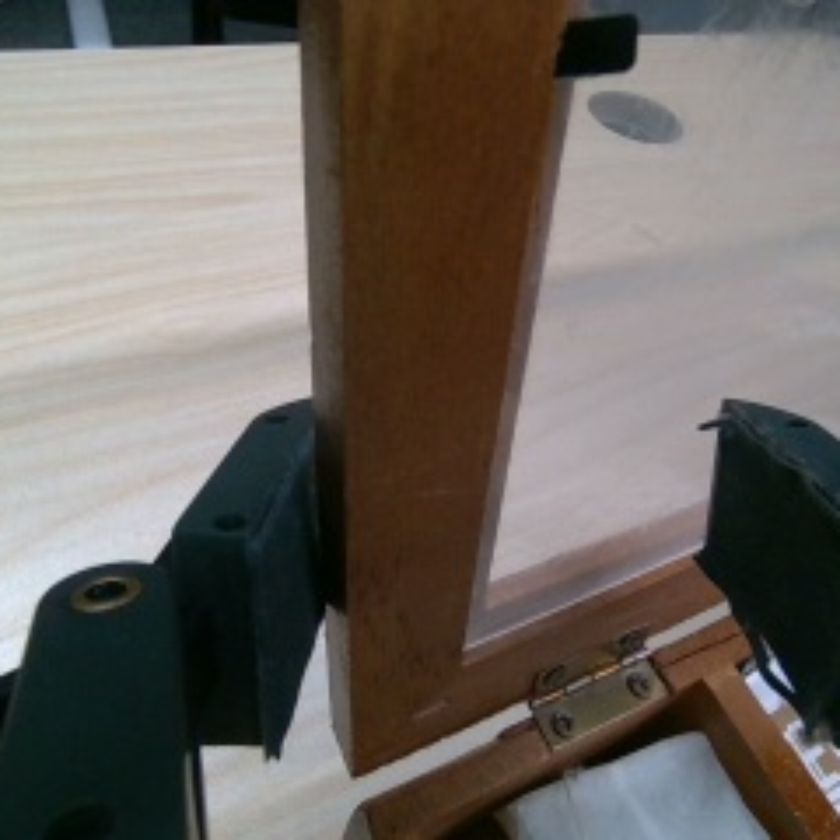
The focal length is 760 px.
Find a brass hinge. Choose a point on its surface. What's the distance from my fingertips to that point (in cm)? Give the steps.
Where the fingertips would meet: at (530, 470), depth ≈ 11.4 cm
Brass hinge: at (607, 684), depth ≈ 12.9 cm
Forward = object depth - fingertip depth = 12.9 - 11.4 = 1.5 cm
Right of the fingertips ≈ 1.4 cm
Down from the fingertips ≈ 3.7 cm
Distance = √(forward² + right² + down²) = √(1.5² + 1.4² + 3.7²) = 4.2 cm
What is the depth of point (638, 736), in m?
0.137
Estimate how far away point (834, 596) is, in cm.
7.6
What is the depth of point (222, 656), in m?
0.073
